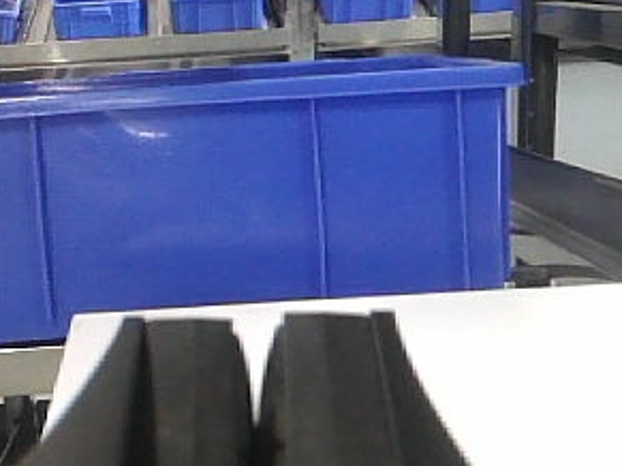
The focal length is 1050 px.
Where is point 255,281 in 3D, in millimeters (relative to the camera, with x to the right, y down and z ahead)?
(-39, 33, 739)

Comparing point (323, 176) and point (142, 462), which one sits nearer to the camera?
point (142, 462)

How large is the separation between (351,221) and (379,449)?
0.643 metres

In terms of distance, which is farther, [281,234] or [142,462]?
[281,234]

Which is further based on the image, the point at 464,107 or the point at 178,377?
the point at 464,107

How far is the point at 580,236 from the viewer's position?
1019 millimetres

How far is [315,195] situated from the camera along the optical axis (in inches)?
28.64

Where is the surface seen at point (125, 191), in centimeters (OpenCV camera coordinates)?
(-12.7, -2.8, 71.5)

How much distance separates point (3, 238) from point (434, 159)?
29.9 cm

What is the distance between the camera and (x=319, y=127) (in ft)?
2.349

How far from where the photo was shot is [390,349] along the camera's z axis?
0.360 feet

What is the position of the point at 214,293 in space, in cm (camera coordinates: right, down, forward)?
(-6.7, 4.2, 73.8)

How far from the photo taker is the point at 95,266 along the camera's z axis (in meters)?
0.726

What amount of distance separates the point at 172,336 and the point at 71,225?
62.4cm

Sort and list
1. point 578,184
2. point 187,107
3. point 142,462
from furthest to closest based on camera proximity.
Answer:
point 578,184 → point 187,107 → point 142,462

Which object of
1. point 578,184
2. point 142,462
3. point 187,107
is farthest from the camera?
point 578,184

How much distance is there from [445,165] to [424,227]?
0.045 m

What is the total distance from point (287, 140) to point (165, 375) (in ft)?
2.018

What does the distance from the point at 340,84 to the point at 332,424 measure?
0.623 m

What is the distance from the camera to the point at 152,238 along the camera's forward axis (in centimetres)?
72.5

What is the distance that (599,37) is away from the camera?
1.161 metres

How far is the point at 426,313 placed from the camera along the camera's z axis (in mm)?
654

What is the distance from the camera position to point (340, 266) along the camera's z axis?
29.16 inches
